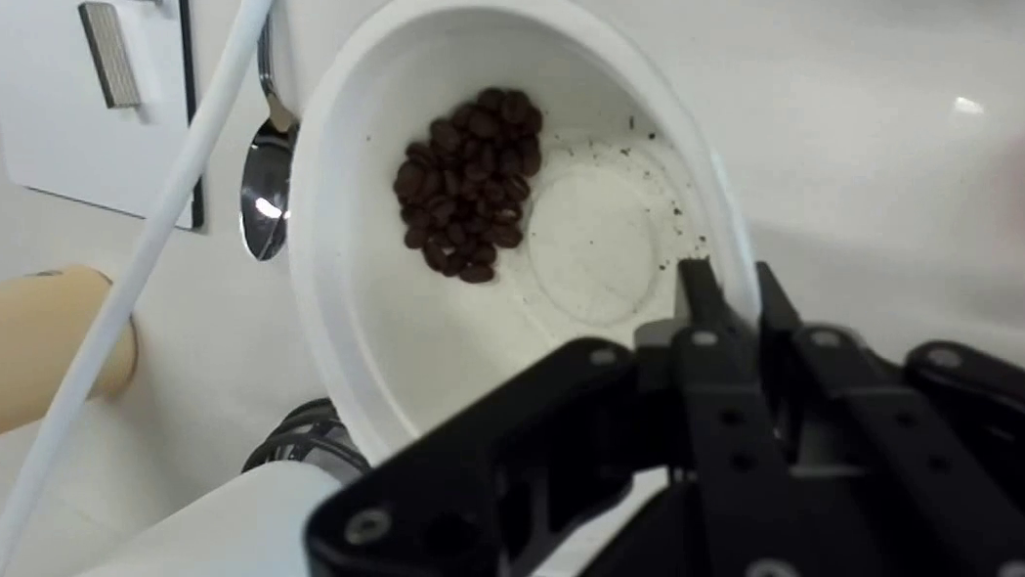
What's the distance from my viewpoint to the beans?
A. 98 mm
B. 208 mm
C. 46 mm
B. 208 mm
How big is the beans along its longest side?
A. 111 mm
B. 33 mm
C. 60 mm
C. 60 mm
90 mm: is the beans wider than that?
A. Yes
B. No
B. No
